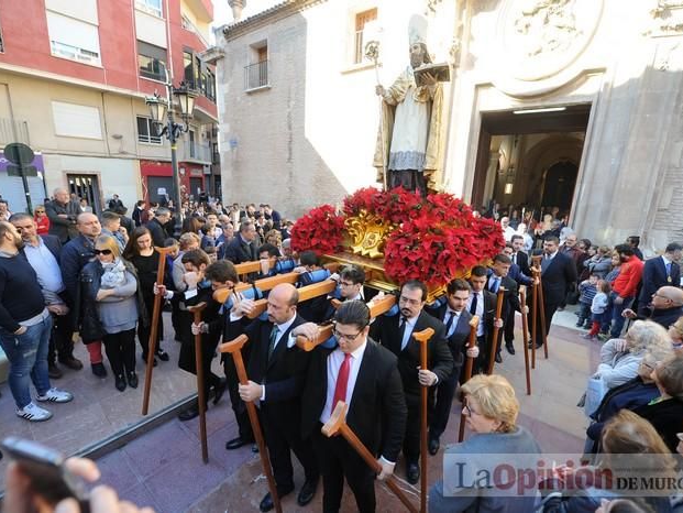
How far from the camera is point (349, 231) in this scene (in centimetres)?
381

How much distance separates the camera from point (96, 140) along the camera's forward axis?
17.6 meters

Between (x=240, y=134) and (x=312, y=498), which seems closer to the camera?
(x=312, y=498)

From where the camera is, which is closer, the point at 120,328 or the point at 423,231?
the point at 423,231

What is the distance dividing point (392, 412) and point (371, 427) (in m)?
0.19

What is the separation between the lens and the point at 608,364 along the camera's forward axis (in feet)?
9.35

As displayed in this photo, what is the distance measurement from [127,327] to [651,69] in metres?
10.2

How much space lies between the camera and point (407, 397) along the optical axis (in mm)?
2845

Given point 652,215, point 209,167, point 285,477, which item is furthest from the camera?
point 209,167

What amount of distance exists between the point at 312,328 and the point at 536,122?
1046 centimetres

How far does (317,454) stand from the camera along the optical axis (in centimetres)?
233

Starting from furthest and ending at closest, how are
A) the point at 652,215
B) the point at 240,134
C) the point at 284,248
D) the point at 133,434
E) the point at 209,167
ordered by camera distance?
1. the point at 209,167
2. the point at 240,134
3. the point at 652,215
4. the point at 284,248
5. the point at 133,434

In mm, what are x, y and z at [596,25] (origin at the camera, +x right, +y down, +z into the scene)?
(5530, -4994, 7211)

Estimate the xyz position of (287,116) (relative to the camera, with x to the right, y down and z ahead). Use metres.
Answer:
(-2.29, -5.97, 14.31)

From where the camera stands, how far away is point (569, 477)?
163cm

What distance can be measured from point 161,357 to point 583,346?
21.9 ft

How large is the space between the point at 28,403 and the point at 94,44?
66.4 feet

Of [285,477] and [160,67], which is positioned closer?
[285,477]

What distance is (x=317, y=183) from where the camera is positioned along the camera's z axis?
1363 centimetres

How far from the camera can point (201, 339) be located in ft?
11.1

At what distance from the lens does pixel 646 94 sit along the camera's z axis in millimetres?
6796

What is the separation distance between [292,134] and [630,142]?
11311mm

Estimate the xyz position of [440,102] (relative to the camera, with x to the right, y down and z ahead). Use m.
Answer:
(1.16, -1.80, 3.93)
